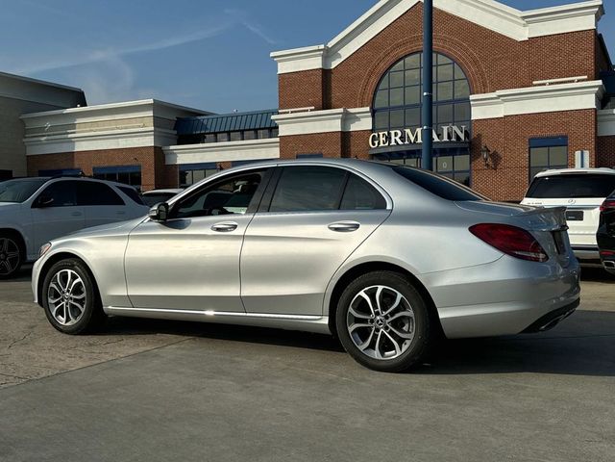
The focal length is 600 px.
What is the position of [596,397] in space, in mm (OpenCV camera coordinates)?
(1878, 1078, 3873)

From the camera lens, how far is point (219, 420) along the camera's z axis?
3.54m

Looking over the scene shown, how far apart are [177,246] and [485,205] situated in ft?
8.60

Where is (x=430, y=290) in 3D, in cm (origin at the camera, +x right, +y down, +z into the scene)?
(87, 42, 421)

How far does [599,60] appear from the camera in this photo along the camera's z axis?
29656 millimetres

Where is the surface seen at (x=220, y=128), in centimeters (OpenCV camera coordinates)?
(-557, -655, 3812)

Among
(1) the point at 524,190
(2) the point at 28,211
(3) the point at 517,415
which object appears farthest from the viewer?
(1) the point at 524,190

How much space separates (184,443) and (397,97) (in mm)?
29607

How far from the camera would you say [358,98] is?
3225cm

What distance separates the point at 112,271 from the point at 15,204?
5672 mm

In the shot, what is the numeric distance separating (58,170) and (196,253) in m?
39.5

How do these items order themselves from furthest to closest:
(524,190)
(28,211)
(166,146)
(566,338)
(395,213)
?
(166,146), (524,190), (28,211), (566,338), (395,213)

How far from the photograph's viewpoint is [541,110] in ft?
88.3

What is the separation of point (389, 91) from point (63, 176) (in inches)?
907

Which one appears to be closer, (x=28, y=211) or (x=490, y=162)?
(x=28, y=211)

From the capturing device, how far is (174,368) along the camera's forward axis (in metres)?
4.64

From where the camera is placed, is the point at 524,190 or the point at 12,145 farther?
the point at 12,145

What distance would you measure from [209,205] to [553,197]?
6.63m

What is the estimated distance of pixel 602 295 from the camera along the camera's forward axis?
8164mm

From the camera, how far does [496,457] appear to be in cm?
297

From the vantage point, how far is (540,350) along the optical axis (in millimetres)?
5070

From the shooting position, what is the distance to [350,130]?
3238cm

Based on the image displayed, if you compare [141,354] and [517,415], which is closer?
[517,415]
